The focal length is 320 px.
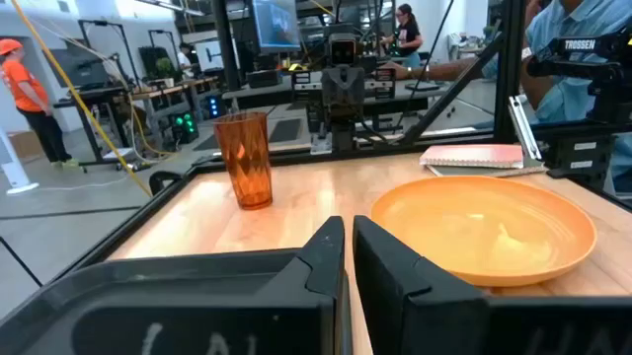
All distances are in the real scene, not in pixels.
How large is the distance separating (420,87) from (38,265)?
109.98 inches

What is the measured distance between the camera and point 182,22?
5564 mm

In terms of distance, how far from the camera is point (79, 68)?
418.6 centimetres

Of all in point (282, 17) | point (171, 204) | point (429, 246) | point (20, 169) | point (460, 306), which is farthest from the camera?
point (20, 169)

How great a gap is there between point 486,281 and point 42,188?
5.22 meters

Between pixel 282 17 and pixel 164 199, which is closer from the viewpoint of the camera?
pixel 164 199

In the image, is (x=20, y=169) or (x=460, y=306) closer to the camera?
(x=460, y=306)

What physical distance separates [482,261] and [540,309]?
1.262 feet

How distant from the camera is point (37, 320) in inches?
13.90

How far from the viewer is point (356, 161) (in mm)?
767

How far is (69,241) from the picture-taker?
2.56 meters

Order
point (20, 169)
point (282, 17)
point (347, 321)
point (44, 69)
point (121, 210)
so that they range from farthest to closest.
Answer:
point (44, 69) → point (20, 169) → point (121, 210) → point (282, 17) → point (347, 321)

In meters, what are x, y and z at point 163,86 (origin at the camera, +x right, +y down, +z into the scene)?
(-2.459, -1.501, 5.031)

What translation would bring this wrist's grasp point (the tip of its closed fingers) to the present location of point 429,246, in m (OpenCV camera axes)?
(0.133, 0.065, 0.303)

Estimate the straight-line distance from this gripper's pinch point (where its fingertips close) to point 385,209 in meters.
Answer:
0.38

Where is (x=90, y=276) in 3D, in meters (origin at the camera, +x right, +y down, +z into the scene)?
(-0.290, 0.122, 0.402)

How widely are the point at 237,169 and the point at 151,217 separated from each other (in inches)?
8.12

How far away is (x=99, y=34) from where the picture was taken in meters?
4.66

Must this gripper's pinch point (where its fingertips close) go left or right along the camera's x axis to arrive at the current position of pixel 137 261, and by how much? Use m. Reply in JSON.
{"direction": "left", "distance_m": 0.248}

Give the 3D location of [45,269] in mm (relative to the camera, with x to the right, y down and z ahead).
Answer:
(-1896, 618, 2198)

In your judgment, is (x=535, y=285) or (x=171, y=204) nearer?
(x=535, y=285)

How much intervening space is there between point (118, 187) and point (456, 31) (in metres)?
5.34

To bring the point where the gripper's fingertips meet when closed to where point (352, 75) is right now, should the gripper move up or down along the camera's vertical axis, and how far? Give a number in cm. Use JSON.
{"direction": "up", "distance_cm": 20.1}

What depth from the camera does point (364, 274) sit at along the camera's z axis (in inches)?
3.40

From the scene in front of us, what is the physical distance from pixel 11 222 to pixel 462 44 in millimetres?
6110

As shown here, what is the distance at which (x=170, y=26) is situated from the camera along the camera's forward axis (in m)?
5.54

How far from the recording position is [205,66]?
222.52 inches
